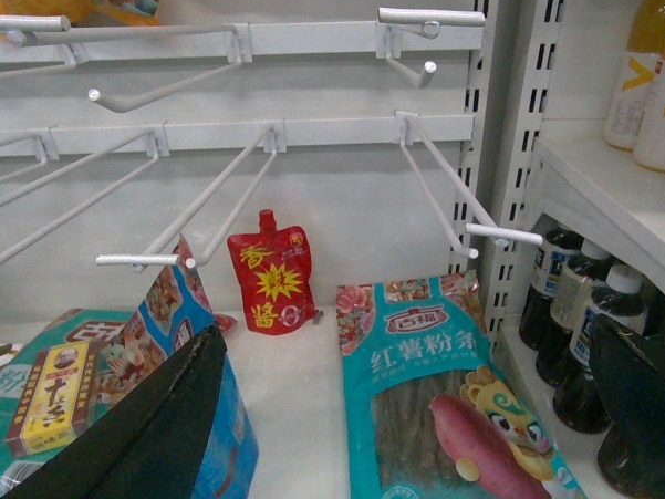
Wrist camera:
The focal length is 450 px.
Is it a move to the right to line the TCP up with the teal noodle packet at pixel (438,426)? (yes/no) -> Yes
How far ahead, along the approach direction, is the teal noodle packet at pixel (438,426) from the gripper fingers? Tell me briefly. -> About 195mm.
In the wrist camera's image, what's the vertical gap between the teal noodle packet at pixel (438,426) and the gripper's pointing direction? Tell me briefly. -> Target offset 287mm down.
